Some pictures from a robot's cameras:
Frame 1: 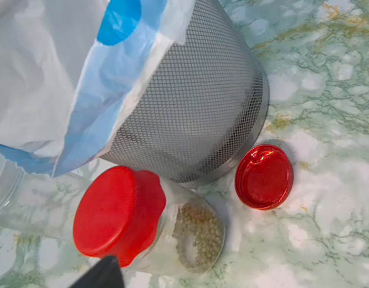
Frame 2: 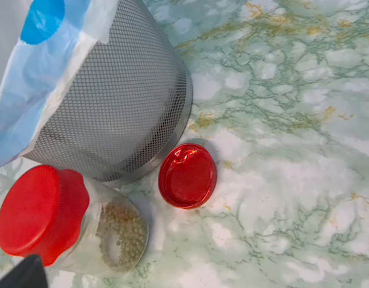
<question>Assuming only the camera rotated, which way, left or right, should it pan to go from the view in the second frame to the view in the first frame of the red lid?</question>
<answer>Left</answer>
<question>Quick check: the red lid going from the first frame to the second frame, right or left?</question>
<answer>Left</answer>
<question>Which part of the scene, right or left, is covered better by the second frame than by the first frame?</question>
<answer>Right</answer>
